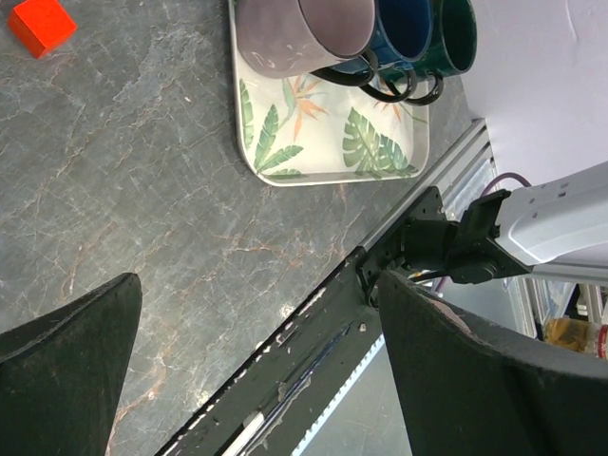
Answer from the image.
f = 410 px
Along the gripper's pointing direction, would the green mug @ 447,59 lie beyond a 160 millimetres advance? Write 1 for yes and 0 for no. 1
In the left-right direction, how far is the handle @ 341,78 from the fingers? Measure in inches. 3.0 inches to the right.
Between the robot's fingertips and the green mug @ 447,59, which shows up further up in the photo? The green mug @ 447,59.
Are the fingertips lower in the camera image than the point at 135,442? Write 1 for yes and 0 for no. 0.
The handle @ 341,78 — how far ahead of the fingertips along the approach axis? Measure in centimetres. 26.3 centimetres.
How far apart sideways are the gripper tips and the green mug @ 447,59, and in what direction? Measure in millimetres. 190 millimetres to the right.
